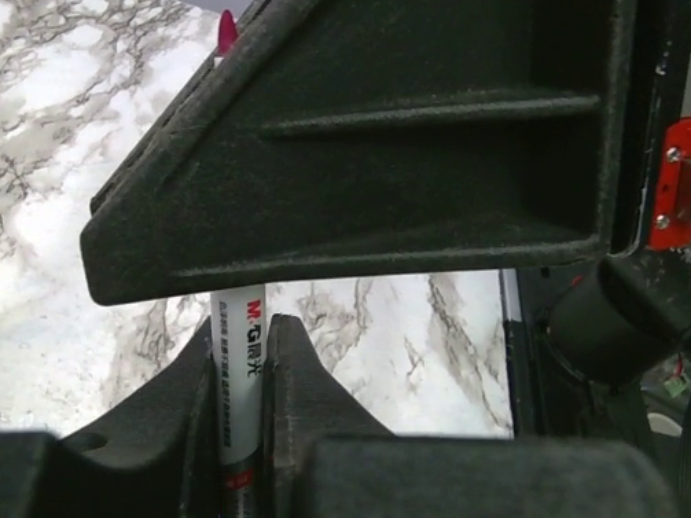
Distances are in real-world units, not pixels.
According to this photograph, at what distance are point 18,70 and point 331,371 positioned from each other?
11.66 inches

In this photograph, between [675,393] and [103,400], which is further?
[675,393]

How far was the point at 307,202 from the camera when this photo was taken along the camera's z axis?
0.305 feet

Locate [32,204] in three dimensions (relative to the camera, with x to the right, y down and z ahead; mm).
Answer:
(-182, -32, 328)

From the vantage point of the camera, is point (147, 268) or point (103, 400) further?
point (103, 400)

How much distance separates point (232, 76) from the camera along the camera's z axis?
8.3cm

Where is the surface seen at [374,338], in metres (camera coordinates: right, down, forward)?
(0.016, 0.046, 0.351)

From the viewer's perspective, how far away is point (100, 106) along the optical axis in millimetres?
392

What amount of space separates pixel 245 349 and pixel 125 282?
0.025 metres

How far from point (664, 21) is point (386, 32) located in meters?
0.035

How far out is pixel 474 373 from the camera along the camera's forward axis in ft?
1.183

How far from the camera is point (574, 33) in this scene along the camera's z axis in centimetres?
8.6

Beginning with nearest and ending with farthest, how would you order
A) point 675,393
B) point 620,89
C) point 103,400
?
point 620,89
point 103,400
point 675,393

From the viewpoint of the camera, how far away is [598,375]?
1.203 feet

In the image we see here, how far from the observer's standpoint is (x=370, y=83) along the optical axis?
8.9cm

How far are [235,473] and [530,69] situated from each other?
83 millimetres

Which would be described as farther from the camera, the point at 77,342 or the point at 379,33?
the point at 77,342

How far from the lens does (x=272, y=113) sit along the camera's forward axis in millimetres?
87

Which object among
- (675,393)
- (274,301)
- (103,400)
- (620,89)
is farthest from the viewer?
(675,393)

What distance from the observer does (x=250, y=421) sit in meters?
0.105

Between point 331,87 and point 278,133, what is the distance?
0.034ft

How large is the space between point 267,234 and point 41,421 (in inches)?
8.85

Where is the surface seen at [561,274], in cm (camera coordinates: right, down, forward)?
(14.3, 1.0, 41.8)
